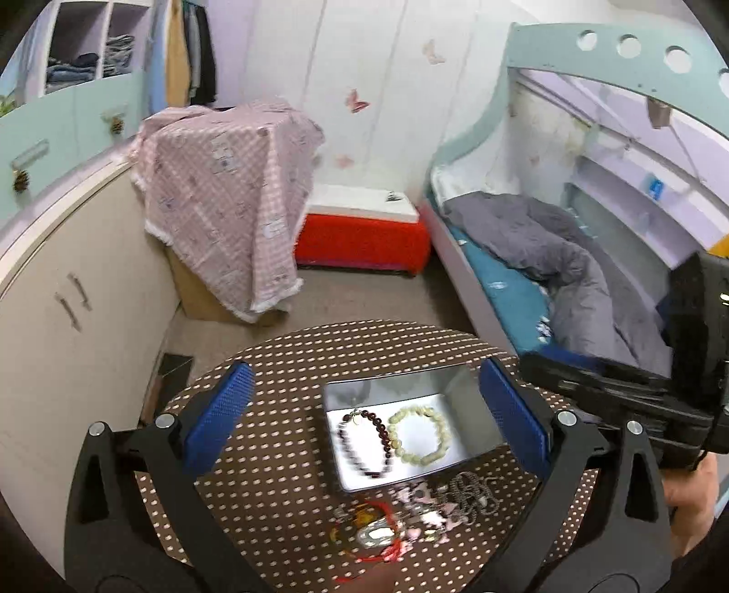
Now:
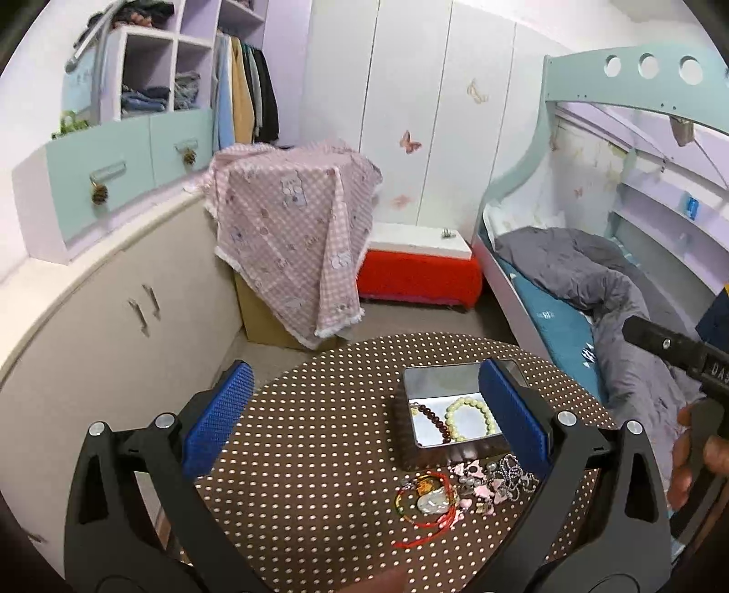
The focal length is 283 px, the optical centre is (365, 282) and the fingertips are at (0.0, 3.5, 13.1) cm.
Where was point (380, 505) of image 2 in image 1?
[314, 538]
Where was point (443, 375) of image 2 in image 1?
[389, 382]
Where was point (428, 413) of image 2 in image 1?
[374, 419]
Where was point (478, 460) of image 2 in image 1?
[426, 482]
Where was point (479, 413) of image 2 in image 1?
[430, 423]
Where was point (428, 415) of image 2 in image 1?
[374, 422]
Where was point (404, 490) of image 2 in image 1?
[340, 522]
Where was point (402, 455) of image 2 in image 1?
[333, 480]
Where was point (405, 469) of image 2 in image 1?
[340, 497]
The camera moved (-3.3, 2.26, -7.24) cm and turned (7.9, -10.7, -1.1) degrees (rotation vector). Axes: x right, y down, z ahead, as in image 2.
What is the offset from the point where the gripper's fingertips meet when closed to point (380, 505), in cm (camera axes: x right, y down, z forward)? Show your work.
Same point in image 1: (314, 538)
Lens distortion: too large to triangulate
Depth ≈ 20.6 cm
Right of the camera ≈ 1.4 cm
Down from the camera ≈ 21.2 cm
Offset = (right, down, depth) − fingertips = (1.4, 21.2, 20.6) − (0.0, 3.5, 13.1) = (1.4, 17.7, 7.5) cm
Between the fingers? no
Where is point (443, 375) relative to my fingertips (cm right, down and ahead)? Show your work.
Same point in image 1: (389, 382)
Lens distortion: small
Without the rotation = (389, 382) rotated by (-7.9, 10.7, 1.1) degrees = (445, 434)
Disparity in y = 434 − 375 = 59 px
Pixels from centre = 434 − 282 = 152 px
Depth = (focal length × move down − pixels from centre × move ahead) ÷ disparity = (283 × 2.26 − 152 × (-7.24)) ÷ 59 = (639.58 − (-1100.48)) ÷ 59 = 1740.06 ÷ 59 = 29.5 cm
Right of the camera ≈ 8.6 cm
Down from the camera ≈ 10.4 cm
Offset = (right, down, depth) − fingertips = (8.6, 10.4, 29.5) − (0.0, 3.5, 13.1) = (8.6, 6.9, 16.4) cm
Between the fingers? no
